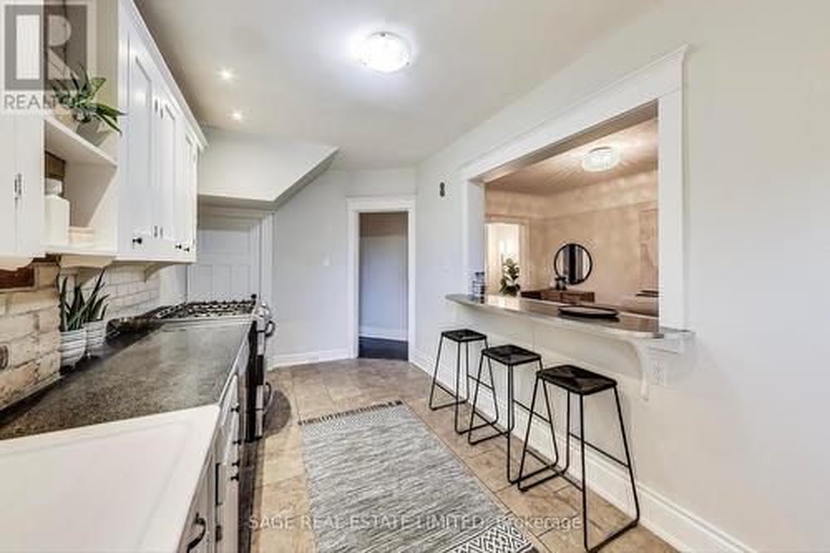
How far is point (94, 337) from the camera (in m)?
1.53
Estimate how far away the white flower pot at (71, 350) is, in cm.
133.3
